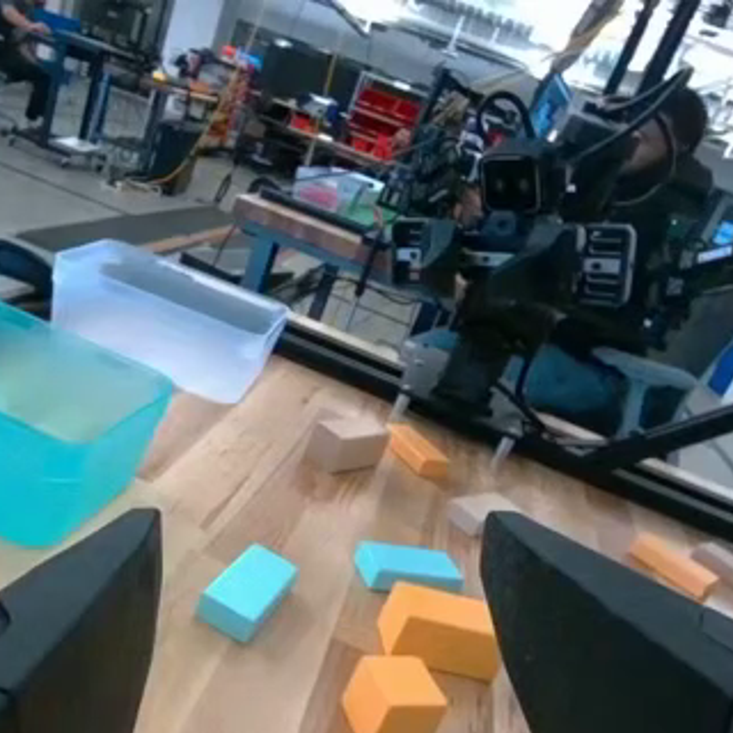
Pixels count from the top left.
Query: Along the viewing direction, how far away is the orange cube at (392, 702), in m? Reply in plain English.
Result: From where the picture was taken, the orange cube at (392, 702) is about 0.307 metres away.
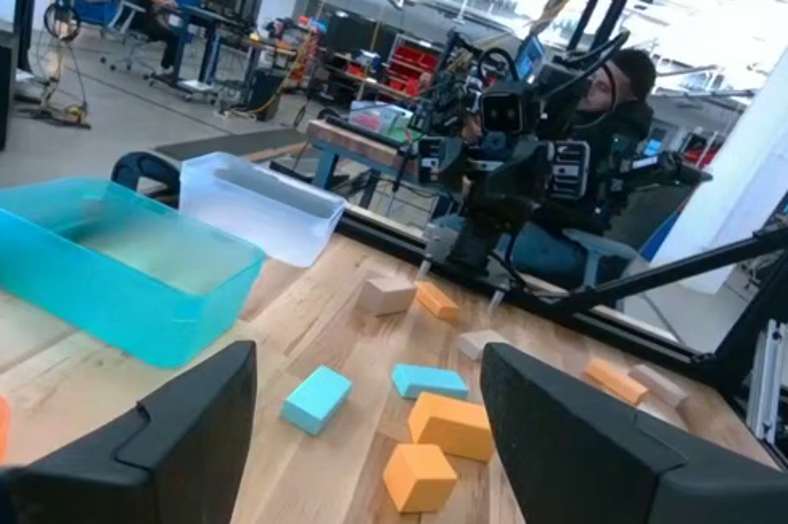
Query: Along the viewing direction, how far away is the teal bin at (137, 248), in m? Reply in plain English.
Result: From where the picture was taken, the teal bin at (137, 248) is about 0.479 metres away.
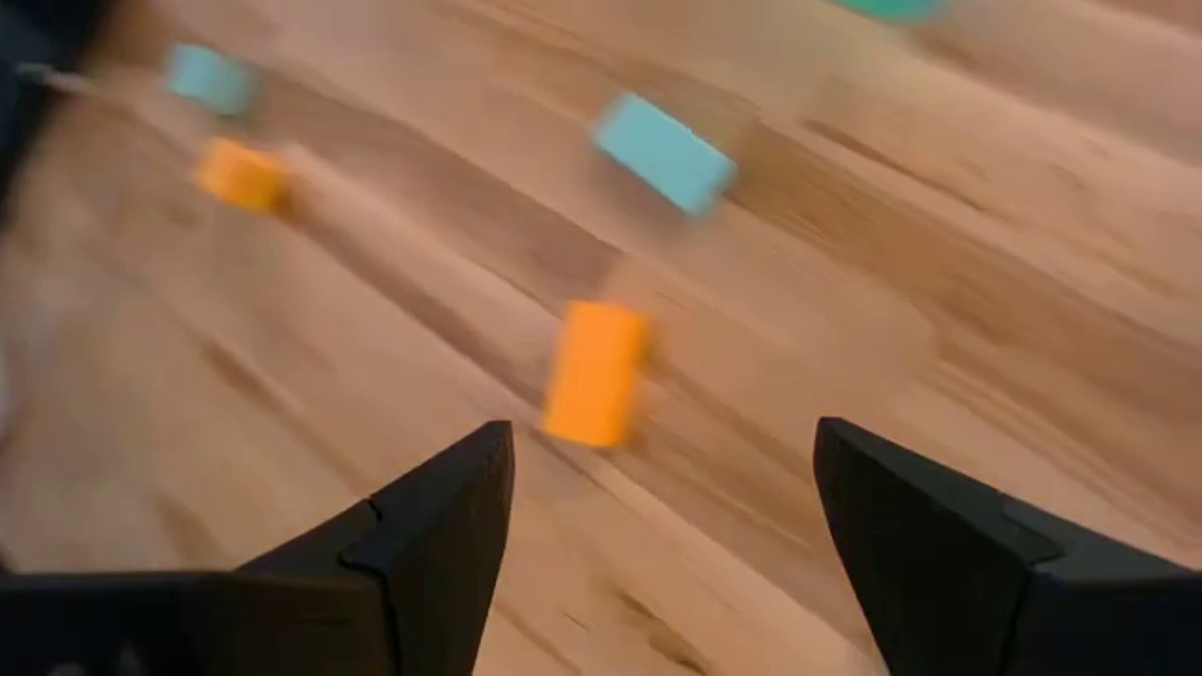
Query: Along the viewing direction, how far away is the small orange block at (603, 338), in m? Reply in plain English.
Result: From where the picture was taken, the small orange block at (603, 338) is about 0.266 metres away.
